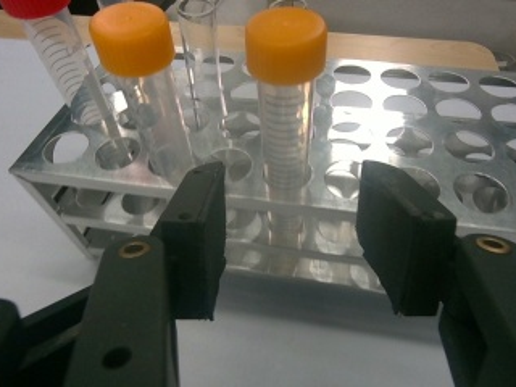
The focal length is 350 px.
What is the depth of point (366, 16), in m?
1.867
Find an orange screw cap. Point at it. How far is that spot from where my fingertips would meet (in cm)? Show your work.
Where the fingertips would meet: pixel (295, 213), depth ~ 11.2 cm
Orange screw cap: pixel (128, 26), depth ~ 9.0 cm
Forward = object depth - fingertip depth = 9.0 - 11.2 = -2.2 cm
Right of the fingertips ~ -4.5 cm
Down from the fingertips ~ -5.0 cm
Total distance = sqrt(forward**2 + right**2 + down**2) = sqrt((-2.2)**2 + (-4.5)**2 + (-5.0)**2) = 7.1 cm
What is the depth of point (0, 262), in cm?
19.5
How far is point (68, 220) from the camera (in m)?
0.161
